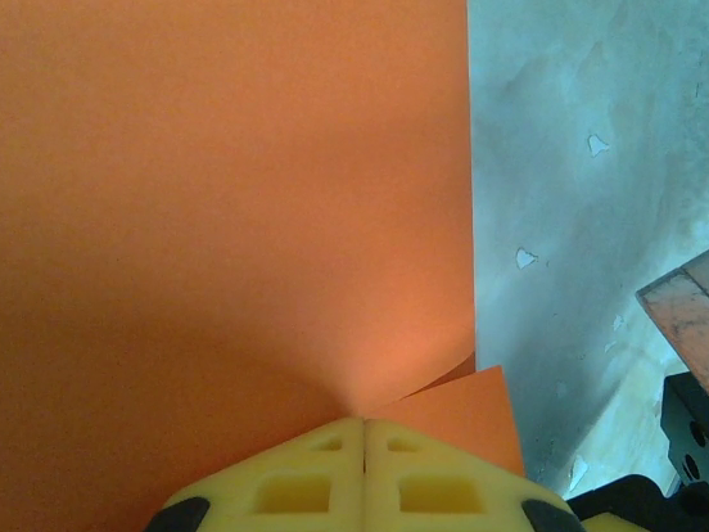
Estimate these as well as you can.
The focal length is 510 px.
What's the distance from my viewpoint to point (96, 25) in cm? 5.8 centimetres
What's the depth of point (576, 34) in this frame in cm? 13.8 centimetres
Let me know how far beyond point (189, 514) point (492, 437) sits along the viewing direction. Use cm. 5.4 centimetres
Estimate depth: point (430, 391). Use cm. 10.9 centimetres
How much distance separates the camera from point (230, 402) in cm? 7.5 centimetres
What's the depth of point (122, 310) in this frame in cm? 6.2 centimetres
